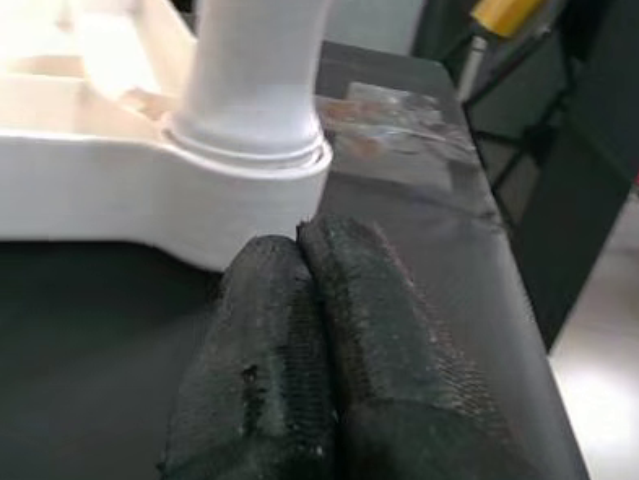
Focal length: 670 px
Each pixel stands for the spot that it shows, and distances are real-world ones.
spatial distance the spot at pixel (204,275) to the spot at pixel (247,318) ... 6.3 in
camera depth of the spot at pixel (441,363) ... 2.6 in
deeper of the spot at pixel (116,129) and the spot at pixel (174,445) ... The spot at pixel (116,129)
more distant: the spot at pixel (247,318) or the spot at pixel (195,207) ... The spot at pixel (195,207)
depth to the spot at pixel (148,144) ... 8.2 in
